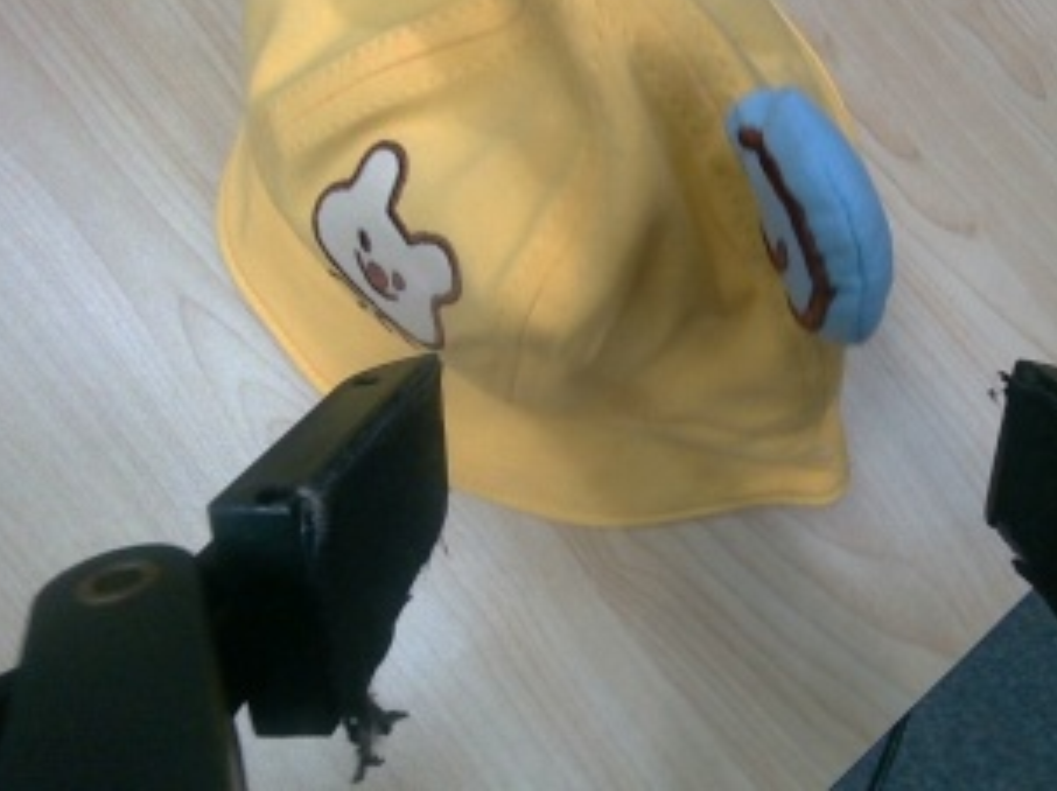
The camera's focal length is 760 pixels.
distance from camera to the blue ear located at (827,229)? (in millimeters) 109 millimeters
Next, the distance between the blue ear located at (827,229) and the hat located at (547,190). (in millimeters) 61 millimeters
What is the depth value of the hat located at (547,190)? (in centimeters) 14.7 centimeters
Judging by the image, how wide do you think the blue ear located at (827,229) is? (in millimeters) 19 millimeters
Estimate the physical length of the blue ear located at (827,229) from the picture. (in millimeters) 41 millimeters
